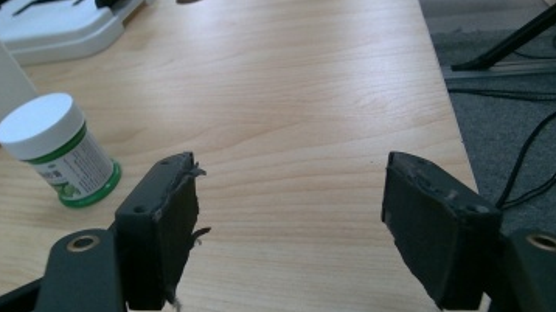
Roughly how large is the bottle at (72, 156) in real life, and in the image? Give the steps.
Real size ≈ 6.6 cm
Edges: (21, 105), (107, 192)
Size in the image = sqrt((107 - 21)^2 + (192 - 105)^2) = 122 px
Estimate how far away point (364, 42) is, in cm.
26.5
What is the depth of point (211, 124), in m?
0.229
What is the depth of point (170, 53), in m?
0.325
